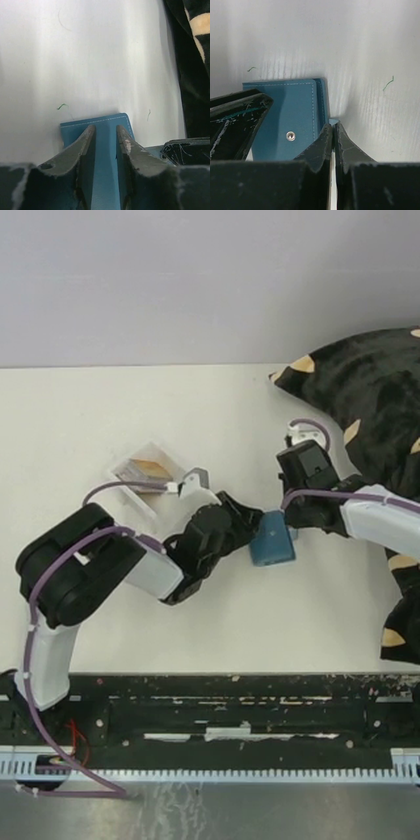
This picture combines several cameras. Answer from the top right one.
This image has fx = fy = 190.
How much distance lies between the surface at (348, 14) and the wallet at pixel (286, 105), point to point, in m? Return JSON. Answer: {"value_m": 0.102}
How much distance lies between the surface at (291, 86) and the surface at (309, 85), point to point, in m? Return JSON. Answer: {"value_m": 0.018}
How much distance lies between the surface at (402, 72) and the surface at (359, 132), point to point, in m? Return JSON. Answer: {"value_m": 0.073}
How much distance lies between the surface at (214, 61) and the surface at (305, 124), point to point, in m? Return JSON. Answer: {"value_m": 0.112}
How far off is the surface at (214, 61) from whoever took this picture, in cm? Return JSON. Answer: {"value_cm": 20.0}
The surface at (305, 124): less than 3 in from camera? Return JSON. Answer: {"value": false}
